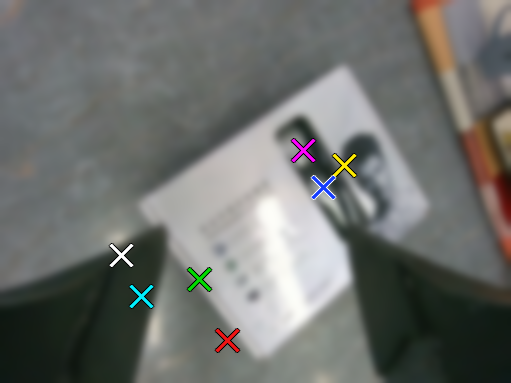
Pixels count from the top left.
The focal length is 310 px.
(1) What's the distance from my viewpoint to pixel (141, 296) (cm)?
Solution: around 11.7 cm
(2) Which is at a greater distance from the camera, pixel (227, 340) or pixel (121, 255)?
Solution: pixel (227, 340)
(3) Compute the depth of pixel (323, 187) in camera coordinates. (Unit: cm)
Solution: around 34.7 cm
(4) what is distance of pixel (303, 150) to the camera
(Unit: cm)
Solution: around 34.0 cm
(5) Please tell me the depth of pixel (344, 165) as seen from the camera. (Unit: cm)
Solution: around 35.4 cm
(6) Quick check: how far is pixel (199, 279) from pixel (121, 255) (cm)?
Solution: around 21.8 cm
